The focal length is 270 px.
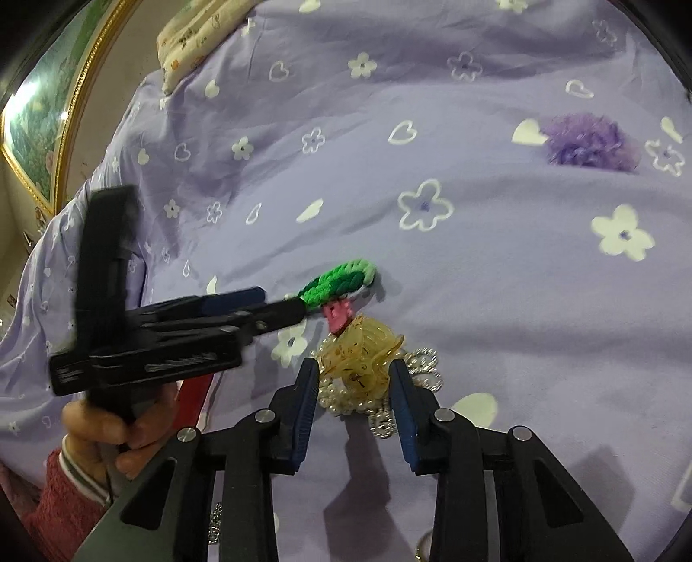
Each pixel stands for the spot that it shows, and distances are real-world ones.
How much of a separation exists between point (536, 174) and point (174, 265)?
0.68 metres

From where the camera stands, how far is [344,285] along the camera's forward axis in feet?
0.56

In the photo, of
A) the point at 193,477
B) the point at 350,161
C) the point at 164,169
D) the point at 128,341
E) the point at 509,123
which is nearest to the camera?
the point at 193,477

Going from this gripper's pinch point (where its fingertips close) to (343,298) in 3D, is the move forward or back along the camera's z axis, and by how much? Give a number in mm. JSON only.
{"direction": "forward", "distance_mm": 48}

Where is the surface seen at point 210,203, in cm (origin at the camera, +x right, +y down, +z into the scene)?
(-27.9, -18.6, 45.2)

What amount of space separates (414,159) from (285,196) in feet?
0.61

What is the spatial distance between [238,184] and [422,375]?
1.470ft

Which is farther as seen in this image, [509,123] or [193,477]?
[509,123]

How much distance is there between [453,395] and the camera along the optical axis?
114 millimetres

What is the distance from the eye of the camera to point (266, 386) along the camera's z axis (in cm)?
19.5

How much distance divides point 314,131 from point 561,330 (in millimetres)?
394

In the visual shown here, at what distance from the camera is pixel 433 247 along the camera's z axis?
0.17m

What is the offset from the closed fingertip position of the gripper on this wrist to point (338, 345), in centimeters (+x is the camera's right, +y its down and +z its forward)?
(-0.7, -1.2, 0.2)

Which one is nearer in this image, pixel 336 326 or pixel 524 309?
pixel 524 309

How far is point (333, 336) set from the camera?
164mm

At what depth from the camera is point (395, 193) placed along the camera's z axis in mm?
206

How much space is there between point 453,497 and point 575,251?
0.446ft

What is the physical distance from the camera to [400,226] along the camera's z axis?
19.4 centimetres

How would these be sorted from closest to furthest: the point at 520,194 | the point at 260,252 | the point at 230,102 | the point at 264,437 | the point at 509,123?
the point at 264,437
the point at 520,194
the point at 509,123
the point at 260,252
the point at 230,102

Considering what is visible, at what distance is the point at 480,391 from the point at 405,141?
10.29 inches

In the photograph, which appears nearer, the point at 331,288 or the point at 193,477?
the point at 193,477

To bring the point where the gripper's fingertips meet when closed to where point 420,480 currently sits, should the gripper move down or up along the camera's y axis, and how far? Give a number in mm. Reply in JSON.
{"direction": "down", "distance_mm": 48}

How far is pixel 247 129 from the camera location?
1.209 ft

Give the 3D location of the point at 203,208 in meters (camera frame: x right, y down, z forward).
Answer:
(-0.299, -0.180, 0.459)

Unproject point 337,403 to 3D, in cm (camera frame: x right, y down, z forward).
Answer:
(-0.8, 5.9, 14.0)

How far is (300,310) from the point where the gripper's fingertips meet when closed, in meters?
0.06

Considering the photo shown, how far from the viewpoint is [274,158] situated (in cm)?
37.9
